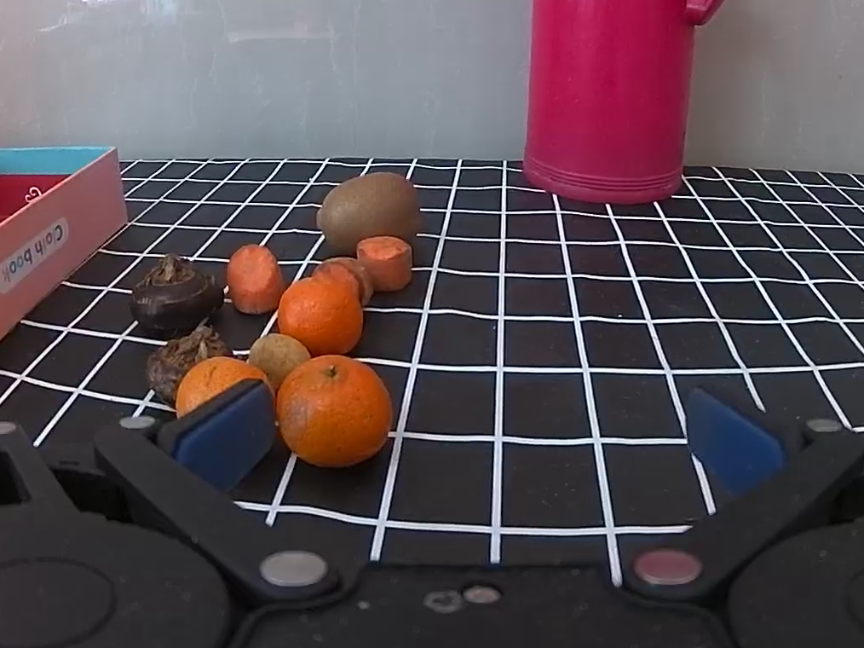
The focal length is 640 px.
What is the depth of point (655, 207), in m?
0.475
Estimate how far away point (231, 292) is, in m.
0.321
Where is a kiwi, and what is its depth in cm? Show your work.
Location: (371, 205)
Edges: (318, 224), (419, 201)
Apparent span = √((419 − 318)² + (224 − 201)²) = 104 px
Actual span ≈ 6.2 cm
Depth = focal length × actual span / apparent span = 640 × 6.2 / 104 = 38.2 cm
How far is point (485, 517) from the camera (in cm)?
20.4
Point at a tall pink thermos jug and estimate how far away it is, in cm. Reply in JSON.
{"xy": [618, 12], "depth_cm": 43.1}
